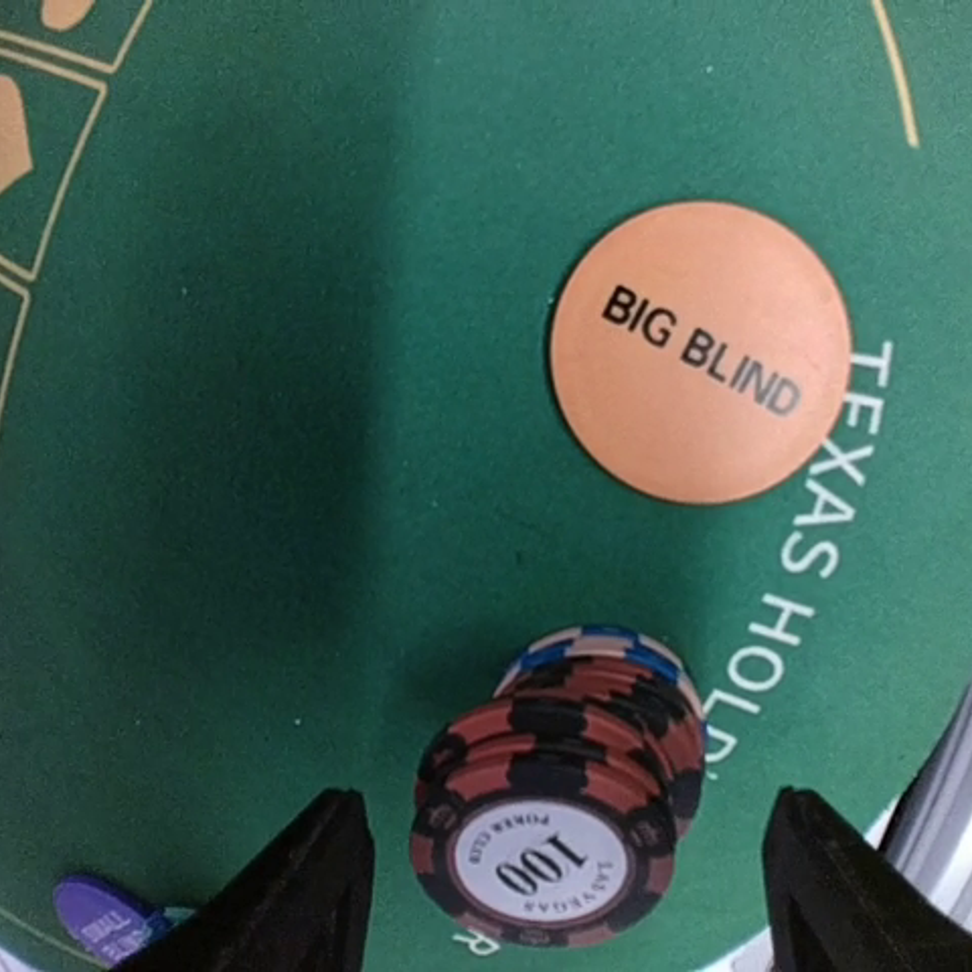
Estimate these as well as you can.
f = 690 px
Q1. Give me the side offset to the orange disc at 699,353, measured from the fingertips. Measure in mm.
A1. right 21 mm

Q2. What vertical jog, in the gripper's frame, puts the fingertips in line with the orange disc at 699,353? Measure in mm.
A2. up 59 mm

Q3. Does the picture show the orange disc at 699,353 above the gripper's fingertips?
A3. yes

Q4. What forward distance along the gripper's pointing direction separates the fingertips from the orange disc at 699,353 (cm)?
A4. 4.3 cm

